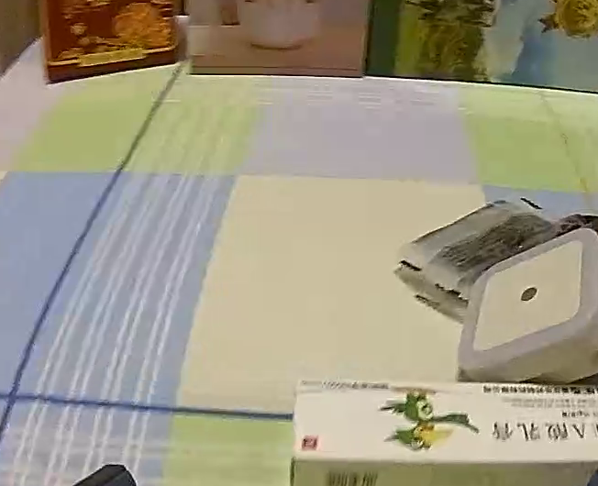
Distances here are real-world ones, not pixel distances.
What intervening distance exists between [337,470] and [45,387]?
0.131 m

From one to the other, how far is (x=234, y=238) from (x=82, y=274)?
0.080m

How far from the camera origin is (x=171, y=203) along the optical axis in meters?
0.378

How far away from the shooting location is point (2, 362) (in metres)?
0.282

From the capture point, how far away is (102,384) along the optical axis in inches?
10.85

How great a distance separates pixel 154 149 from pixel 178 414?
210mm

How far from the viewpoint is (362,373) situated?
284mm

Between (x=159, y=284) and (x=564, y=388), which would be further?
(x=159, y=284)

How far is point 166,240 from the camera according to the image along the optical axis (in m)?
0.352

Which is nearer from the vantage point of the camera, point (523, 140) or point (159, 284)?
point (159, 284)

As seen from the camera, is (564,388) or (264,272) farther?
(264,272)

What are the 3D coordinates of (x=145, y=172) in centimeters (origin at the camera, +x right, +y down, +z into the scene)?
(-9.2, -4.3, 40.4)

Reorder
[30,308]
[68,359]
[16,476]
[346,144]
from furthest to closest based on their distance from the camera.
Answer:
[346,144] → [30,308] → [68,359] → [16,476]

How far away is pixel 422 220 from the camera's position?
371mm

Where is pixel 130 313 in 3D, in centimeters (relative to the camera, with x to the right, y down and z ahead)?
(-7.8, 3.1, 30.9)

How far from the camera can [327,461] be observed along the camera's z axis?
0.733 feet

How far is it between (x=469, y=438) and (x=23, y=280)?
0.227 meters

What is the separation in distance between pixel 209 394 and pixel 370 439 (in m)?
0.076

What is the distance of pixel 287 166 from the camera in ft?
1.355

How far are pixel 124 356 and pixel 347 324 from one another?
10.0 cm

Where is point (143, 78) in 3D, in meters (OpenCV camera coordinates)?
(-0.120, -0.127, 0.507)

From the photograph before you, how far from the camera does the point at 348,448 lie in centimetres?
22.6

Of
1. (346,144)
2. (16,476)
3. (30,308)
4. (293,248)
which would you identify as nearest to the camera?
(16,476)
